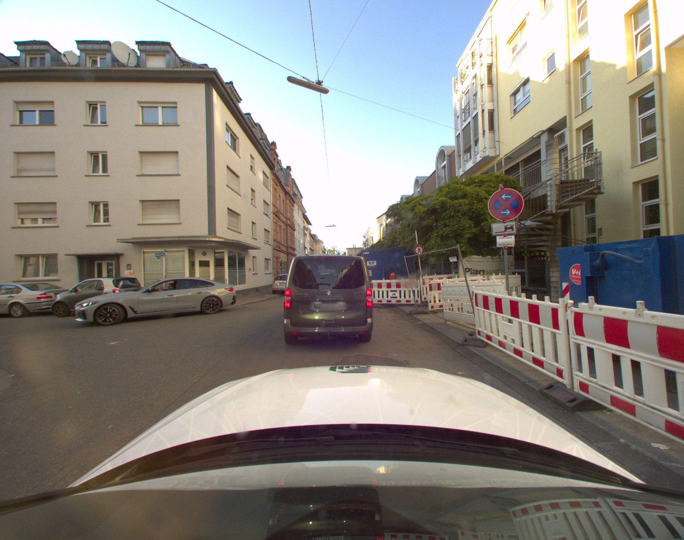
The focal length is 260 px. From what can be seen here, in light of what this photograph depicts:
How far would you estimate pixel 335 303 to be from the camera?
199 inches

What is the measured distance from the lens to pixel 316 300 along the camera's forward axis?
197 inches

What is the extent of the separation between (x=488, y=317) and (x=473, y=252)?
658 centimetres

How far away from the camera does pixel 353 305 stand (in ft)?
16.8

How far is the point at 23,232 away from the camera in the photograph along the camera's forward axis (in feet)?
45.6

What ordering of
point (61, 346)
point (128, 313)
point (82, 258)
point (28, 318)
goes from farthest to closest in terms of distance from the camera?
point (82, 258) > point (28, 318) > point (128, 313) > point (61, 346)

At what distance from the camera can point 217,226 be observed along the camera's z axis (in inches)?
582

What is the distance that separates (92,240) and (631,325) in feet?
66.8

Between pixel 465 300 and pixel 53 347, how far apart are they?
9645 millimetres

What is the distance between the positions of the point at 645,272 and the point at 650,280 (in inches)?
3.8

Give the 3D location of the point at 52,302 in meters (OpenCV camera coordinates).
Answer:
(-12.58, 1.42, 10.94)

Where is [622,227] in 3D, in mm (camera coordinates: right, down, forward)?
(9546, -1409, 8855)

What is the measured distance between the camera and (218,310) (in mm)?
9937

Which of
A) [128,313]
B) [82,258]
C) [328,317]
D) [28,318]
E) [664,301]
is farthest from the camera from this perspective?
[82,258]

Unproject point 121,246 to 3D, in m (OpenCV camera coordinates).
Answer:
(-12.48, -1.23, 14.15)

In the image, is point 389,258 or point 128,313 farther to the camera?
point 389,258

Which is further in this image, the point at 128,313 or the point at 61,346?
the point at 128,313

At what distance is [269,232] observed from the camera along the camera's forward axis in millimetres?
26119

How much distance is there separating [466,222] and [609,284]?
593cm

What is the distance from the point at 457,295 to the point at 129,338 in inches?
328

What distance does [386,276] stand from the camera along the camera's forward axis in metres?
12.4

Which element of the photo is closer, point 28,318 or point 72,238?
point 28,318

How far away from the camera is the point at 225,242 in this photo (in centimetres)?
1546
